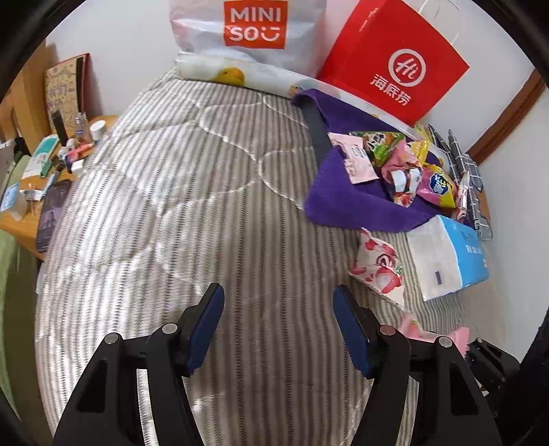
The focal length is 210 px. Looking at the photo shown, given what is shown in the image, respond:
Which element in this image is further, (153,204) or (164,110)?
(164,110)

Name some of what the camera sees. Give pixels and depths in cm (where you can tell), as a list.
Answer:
- cluttered wooden bedside table (51, 154)
- strawberry packet (381, 268): 16.1 cm

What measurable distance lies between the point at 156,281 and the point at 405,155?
0.957ft

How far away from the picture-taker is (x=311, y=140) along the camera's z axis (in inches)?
9.80

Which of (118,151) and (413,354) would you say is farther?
(118,151)

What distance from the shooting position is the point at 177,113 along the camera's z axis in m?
0.197

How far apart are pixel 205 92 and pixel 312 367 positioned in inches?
13.03

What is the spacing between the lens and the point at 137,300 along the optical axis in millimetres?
109

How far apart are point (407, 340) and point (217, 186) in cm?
16.9

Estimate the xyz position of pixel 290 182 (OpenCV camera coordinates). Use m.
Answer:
(0.012, -0.050, 0.202)

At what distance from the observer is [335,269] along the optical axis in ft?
0.565

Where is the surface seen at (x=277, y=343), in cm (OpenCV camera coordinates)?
(-0.1, 7.3, 12.8)

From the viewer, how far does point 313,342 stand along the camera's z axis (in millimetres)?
135

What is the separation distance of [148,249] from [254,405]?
4.99 inches

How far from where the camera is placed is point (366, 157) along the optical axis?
0.749 feet

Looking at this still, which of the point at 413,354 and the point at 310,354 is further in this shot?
the point at 310,354

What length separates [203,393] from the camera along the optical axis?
3.78 inches

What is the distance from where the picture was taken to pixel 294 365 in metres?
0.123
